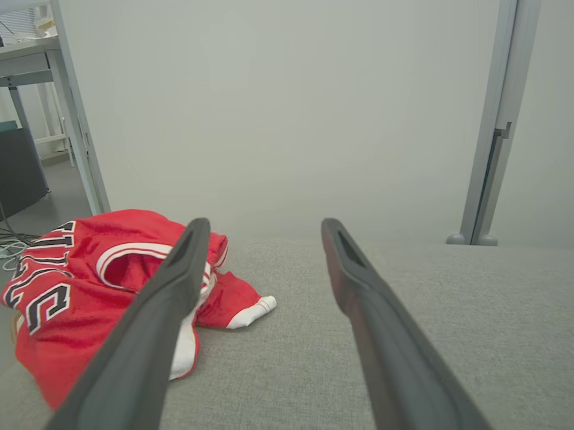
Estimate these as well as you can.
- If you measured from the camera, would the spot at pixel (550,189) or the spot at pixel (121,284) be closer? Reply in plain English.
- From the camera's viewpoint, the closer of the spot at pixel (550,189) and the spot at pixel (121,284) is the spot at pixel (121,284).
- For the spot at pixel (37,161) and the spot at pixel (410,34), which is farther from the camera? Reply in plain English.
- Between the spot at pixel (37,161) and the spot at pixel (410,34), the one lying at greater depth is the spot at pixel (37,161).
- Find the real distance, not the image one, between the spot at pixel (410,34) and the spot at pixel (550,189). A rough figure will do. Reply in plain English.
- Measured point to point, the spot at pixel (410,34) and the spot at pixel (550,189) are 455 millimeters apart.
